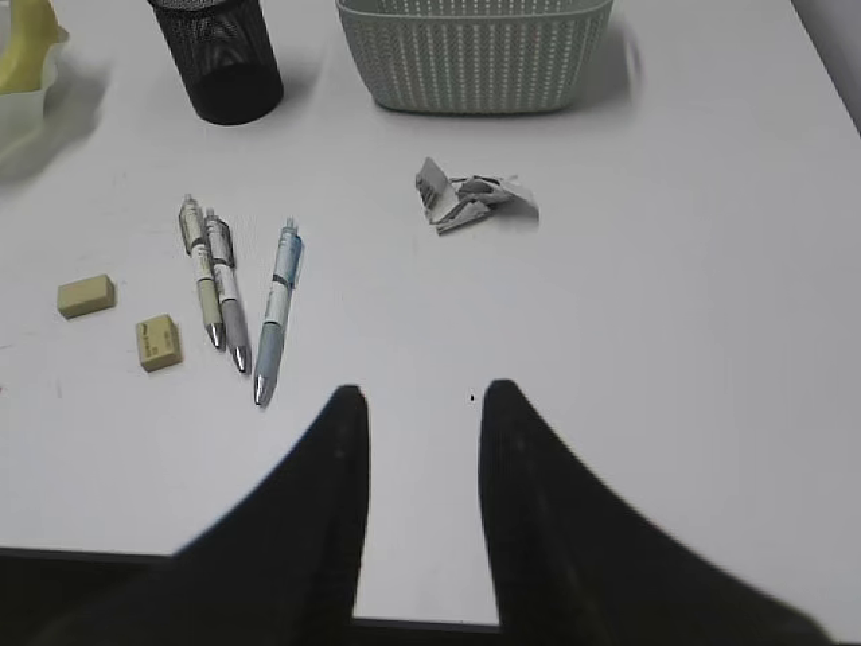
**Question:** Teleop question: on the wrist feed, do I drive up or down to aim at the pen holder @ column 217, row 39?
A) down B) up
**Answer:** B

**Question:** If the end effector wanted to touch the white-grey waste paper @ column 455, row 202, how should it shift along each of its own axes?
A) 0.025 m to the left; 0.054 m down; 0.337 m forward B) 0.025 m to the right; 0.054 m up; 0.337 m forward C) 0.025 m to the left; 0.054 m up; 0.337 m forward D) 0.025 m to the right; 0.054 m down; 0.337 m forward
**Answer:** D

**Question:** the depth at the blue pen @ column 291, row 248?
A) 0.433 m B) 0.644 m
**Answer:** A

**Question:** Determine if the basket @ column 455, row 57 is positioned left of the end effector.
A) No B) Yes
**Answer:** A

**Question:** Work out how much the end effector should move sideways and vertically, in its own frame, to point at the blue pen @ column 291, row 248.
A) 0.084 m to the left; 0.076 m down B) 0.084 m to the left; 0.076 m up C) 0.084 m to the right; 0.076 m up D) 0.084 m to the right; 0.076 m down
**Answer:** A

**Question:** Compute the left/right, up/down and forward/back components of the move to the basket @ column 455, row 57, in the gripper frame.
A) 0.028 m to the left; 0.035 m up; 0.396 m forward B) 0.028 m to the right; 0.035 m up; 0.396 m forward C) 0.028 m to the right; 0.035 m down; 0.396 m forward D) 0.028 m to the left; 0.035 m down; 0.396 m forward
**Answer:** B

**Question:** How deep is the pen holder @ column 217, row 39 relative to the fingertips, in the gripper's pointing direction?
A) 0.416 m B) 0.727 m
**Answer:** A

